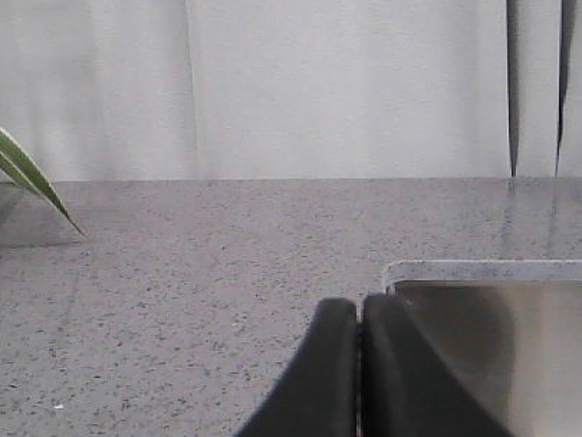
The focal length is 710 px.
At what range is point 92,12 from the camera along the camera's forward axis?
1.989 feet

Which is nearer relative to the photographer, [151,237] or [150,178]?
[151,237]

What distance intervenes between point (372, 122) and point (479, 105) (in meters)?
0.098

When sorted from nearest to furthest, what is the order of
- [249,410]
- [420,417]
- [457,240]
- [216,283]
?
[420,417] < [249,410] < [216,283] < [457,240]

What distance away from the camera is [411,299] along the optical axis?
0.445 metres

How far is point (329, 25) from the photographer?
618 mm

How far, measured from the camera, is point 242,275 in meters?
0.446

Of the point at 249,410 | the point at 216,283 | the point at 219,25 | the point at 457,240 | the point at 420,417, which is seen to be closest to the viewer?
the point at 420,417

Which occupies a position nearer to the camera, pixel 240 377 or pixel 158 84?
pixel 240 377

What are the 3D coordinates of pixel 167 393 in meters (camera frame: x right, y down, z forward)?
(-0.057, 0.081, 0.337)

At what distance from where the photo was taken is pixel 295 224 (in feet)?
1.709

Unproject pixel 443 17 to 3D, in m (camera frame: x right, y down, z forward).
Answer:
(0.134, -0.177, 0.608)

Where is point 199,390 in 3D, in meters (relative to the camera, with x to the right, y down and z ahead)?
(-0.043, 0.080, 0.337)

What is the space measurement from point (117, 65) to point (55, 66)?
0.182ft

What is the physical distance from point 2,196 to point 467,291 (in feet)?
1.298

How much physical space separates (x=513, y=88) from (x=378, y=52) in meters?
0.127

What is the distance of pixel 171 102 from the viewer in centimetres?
62.5

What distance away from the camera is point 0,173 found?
25.63 inches

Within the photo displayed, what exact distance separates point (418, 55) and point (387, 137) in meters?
0.080

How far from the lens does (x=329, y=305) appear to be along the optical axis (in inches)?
4.26

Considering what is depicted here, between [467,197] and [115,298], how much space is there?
276 millimetres

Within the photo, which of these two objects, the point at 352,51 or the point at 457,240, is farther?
the point at 352,51

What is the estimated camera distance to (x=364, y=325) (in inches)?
3.98
